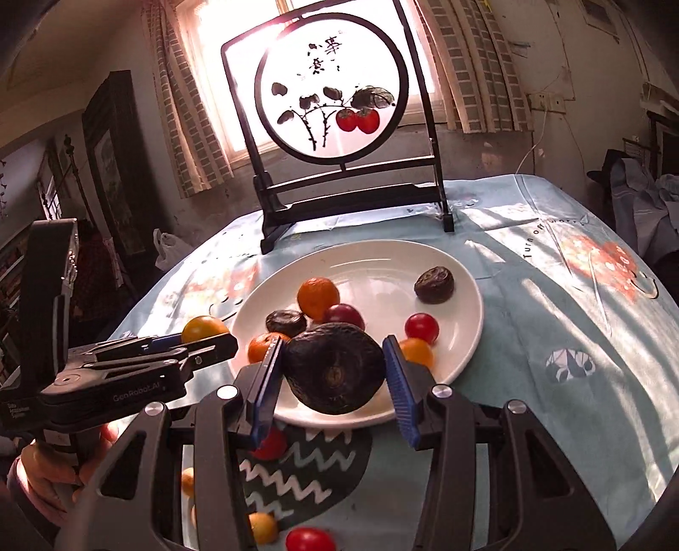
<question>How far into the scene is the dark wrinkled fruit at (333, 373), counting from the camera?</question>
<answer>Its depth is about 10.2 centimeters.</answer>
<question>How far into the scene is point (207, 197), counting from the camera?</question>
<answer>Its depth is about 129.9 centimeters.</answer>
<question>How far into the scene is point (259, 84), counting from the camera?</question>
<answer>Its depth is about 40.5 centimeters.</answer>
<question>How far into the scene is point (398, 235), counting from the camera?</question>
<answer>Its depth is about 42.0 centimeters.</answer>
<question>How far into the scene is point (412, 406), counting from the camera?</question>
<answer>Its depth is about 6.8 centimeters.</answer>
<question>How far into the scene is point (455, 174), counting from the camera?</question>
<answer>Its depth is about 94.5 centimeters.</answer>
